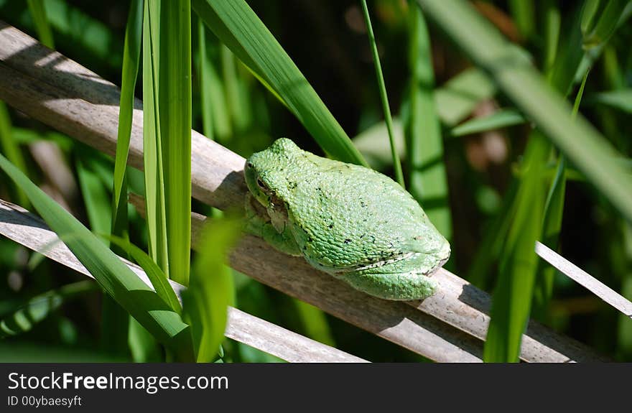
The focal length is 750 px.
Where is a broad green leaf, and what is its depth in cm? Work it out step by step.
Position in the image: (518, 260)
Endpoints: (500, 361), (539, 133)
Size in the image = √((539 − 500)² + (361 − 133)²) = 231 px
Actual size ≈ 4.5 cm
Depth = focal length × actual size ÷ size in the image = 750 × 4.5 ÷ 231 = 14.6 cm
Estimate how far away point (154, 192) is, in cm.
16.3
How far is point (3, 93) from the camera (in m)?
0.18
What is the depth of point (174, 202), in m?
0.16
